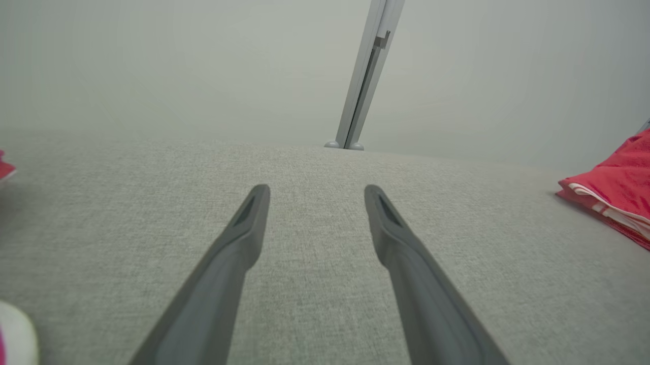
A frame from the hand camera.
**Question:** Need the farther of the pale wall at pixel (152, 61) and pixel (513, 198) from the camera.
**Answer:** pale wall at pixel (152, 61)

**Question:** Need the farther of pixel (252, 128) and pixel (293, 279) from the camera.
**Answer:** pixel (252, 128)

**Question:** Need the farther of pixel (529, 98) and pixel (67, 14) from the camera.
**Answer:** pixel (529, 98)

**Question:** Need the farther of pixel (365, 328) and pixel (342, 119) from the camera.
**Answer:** pixel (342, 119)

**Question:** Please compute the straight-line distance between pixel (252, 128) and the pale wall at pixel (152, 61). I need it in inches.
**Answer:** 8.7

